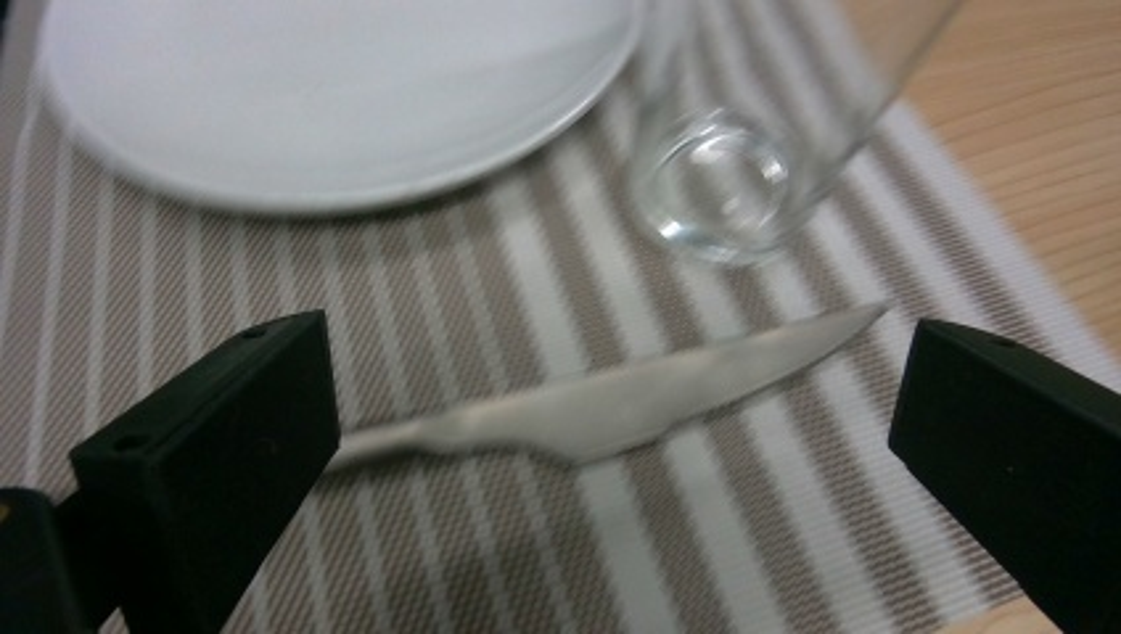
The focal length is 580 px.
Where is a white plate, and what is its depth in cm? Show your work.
Pixel: (270, 106)
Edge pixels: (54, 108), (588, 108)
Apparent size = 588 - 54 = 534 px
Actual size ≈ 16.0 cm
Depth = focal length · actual size / apparent size = 580 · 16.0 / 534 = 17.4 cm
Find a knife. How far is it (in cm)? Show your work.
Pixel: (582, 418)
Edge pixels: (602, 372), (621, 449)
Apparent size = √((621 - 602)² + (449 - 372)²) = 79 px
Actual size ≈ 2.0 cm
Depth = focal length · actual size / apparent size = 580 · 2.0 / 79 = 14.7 cm
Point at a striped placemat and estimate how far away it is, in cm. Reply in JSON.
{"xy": [760, 527], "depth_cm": 13.6}
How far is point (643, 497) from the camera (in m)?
0.138
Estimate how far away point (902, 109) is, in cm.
19.9
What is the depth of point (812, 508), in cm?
13.8
